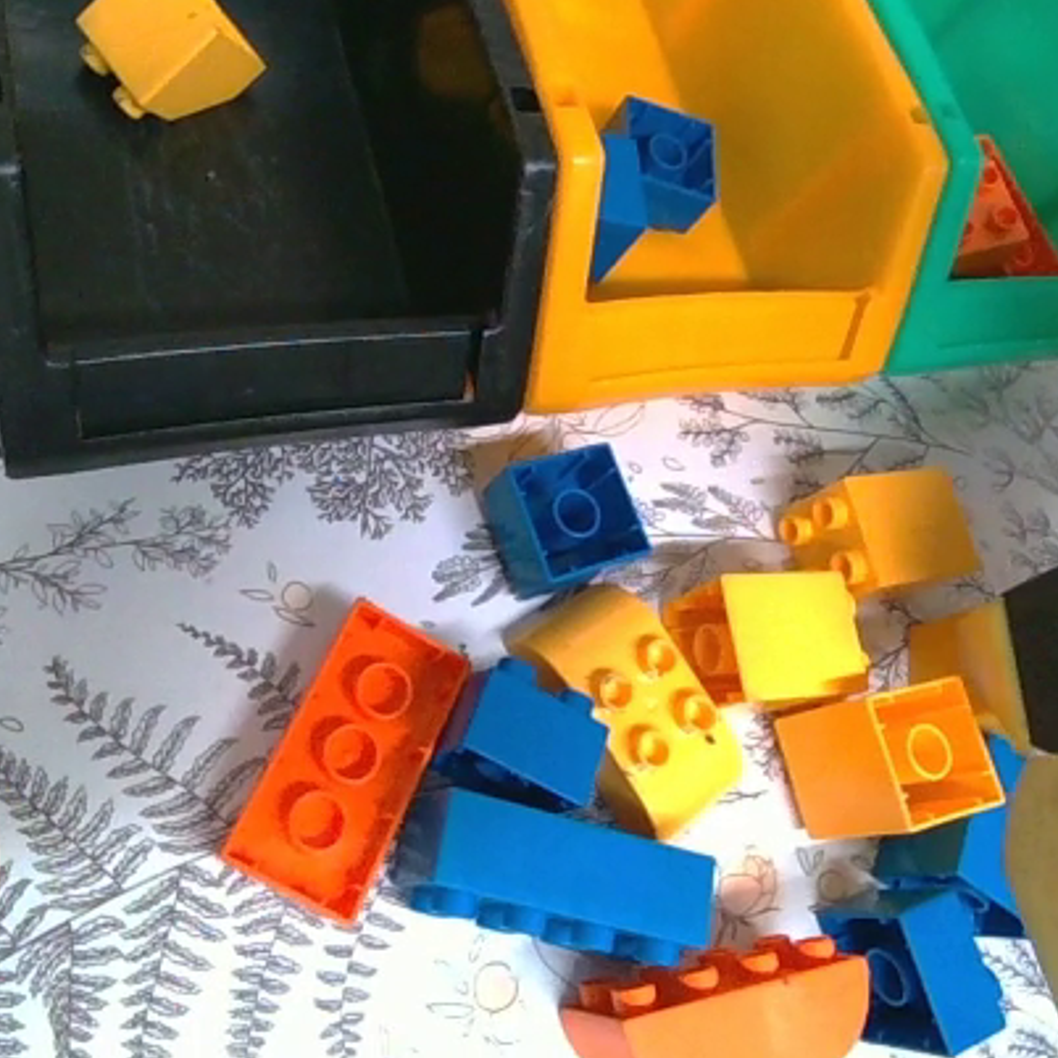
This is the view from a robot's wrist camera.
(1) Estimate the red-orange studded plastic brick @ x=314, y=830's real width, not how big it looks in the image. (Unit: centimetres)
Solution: Just about 3.2 centimetres.
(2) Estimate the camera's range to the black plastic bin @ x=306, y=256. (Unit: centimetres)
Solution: The black plastic bin @ x=306, y=256 sits about 28.5 centimetres away.
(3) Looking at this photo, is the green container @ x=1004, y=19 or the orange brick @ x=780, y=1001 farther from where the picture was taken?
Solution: The green container is the more distant one.
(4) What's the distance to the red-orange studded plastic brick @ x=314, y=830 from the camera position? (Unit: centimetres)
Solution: Roughly 22.1 centimetres.
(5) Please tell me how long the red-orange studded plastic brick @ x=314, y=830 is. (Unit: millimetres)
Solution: 64 millimetres or so.
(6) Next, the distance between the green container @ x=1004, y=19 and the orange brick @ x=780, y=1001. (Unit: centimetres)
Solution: Roughly 34.4 centimetres in a straight line.
